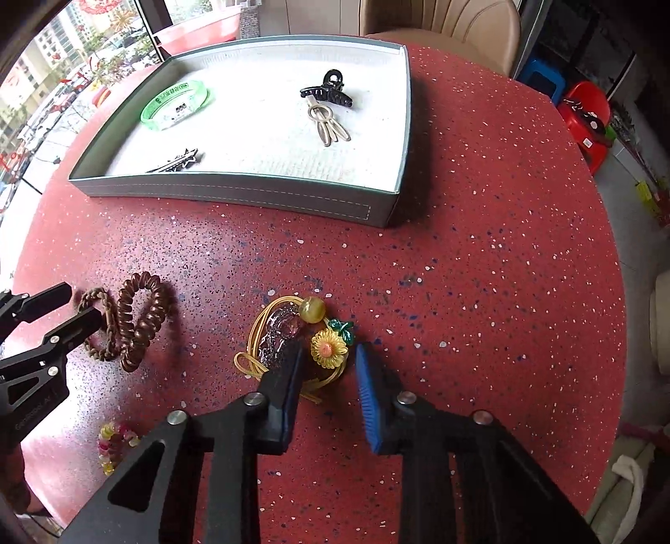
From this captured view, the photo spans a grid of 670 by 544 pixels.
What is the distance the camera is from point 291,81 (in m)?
0.187

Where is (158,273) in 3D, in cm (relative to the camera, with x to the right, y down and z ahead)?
(-11.1, -0.8, 14.2)

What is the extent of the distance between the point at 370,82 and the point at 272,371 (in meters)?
0.253

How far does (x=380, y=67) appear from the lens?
196 millimetres

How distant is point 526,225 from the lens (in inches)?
5.88

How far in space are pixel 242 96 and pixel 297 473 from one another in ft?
0.966

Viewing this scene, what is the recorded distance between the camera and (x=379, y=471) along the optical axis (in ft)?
0.367

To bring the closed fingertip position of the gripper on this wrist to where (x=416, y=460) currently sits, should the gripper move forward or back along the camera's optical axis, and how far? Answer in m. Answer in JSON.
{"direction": "back", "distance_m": 0.079}

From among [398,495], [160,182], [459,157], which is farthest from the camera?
[459,157]

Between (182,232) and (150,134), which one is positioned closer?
(182,232)

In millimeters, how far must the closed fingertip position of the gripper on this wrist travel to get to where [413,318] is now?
49

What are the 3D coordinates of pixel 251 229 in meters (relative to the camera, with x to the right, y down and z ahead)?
(-0.046, -0.034, 0.149)

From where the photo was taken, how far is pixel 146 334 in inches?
4.47

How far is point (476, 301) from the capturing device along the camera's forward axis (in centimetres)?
13.5

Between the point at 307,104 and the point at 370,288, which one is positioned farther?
the point at 307,104

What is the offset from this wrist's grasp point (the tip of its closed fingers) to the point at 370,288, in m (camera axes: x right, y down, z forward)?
(0.022, -0.035, 0.009)

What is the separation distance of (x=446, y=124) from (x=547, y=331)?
0.185 metres

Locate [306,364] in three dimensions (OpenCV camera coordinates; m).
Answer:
(-0.011, 0.040, 0.125)

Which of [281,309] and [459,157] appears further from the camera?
[459,157]

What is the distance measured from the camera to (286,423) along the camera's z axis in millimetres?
69

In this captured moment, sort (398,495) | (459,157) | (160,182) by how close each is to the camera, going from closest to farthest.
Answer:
(398,495) → (160,182) → (459,157)

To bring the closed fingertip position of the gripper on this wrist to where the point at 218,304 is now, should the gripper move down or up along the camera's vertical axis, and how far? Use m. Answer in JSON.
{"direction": "up", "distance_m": 0.026}

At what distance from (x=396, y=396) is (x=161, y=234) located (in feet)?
0.568

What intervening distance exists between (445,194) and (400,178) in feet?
0.198

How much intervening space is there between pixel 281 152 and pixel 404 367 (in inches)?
6.20

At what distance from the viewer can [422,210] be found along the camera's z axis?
0.495ft

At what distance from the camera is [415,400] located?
75 millimetres
